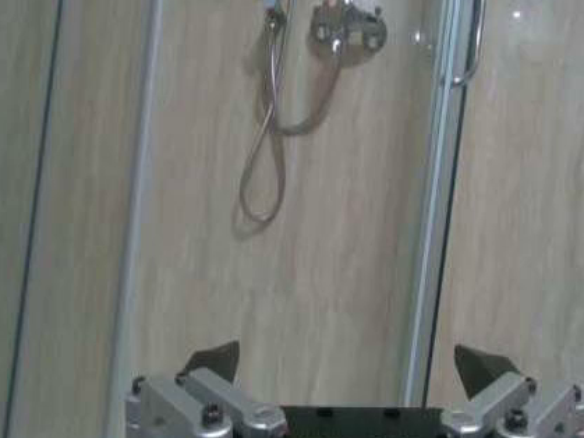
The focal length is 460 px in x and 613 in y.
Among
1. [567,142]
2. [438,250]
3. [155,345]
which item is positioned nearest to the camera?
[438,250]

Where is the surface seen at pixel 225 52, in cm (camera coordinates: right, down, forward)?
(-18.6, -35.8, 130.8)

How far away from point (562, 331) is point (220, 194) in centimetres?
96.3

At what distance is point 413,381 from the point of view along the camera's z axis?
82.4 cm

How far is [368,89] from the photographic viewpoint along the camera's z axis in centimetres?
124.8

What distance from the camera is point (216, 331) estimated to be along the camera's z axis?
1295mm

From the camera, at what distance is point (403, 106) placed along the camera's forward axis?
48.50 inches

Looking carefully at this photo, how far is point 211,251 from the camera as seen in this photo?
1.30m

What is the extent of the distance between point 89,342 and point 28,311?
2.375 ft

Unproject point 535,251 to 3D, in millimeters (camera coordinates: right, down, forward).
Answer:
(654, 65, 1172)

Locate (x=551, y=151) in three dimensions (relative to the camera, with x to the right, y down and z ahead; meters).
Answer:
(0.702, -0.138, 1.175)

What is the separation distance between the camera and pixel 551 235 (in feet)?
3.83

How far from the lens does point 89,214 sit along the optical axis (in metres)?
1.20

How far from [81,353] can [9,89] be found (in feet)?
1.83

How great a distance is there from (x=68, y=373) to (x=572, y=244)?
133.0cm

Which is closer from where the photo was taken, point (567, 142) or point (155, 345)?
point (567, 142)

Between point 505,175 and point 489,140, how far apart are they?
8.2cm

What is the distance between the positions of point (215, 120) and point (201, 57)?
0.470 feet

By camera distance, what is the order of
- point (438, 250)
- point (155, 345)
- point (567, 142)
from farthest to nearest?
point (155, 345) → point (567, 142) → point (438, 250)

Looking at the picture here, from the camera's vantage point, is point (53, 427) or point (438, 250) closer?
point (438, 250)

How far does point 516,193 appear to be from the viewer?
3.886 ft

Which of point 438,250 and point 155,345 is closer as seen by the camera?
point 438,250

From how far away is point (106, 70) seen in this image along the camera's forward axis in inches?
46.47
